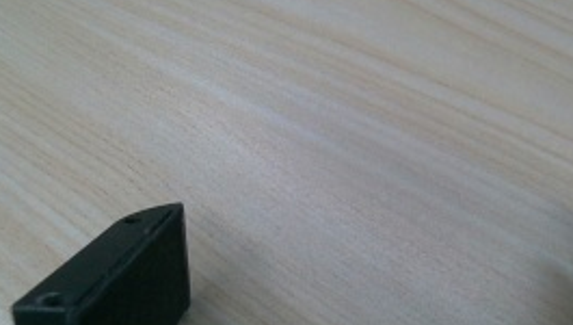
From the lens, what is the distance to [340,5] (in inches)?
5.82

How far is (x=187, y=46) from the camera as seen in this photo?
14.4 centimetres

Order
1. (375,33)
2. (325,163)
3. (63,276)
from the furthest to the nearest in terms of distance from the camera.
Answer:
1. (375,33)
2. (325,163)
3. (63,276)

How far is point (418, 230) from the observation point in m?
0.107

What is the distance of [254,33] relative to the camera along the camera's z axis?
0.474 ft

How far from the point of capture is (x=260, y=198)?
11.5 cm

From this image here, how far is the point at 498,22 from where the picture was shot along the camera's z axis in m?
0.139

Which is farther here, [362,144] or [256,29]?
[256,29]

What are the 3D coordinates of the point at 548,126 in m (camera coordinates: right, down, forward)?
(0.069, -0.010, 0.118)

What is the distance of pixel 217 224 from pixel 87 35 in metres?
0.077

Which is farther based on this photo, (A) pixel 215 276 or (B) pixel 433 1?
(B) pixel 433 1

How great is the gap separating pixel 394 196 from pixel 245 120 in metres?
0.044

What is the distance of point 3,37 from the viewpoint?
15.2 centimetres

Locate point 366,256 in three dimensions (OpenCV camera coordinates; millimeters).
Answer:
(18, 21, 105)

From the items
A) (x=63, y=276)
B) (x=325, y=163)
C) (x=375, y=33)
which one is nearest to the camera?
(x=63, y=276)

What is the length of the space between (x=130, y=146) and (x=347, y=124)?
0.056m

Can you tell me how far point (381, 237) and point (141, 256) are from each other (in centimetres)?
5.6

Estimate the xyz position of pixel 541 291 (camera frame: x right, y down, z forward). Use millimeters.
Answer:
(56, 28, 96)

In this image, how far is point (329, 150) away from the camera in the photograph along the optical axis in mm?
120

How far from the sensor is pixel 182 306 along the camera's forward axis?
0.099 m

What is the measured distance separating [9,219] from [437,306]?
102 millimetres

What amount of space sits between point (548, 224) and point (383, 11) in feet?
0.261
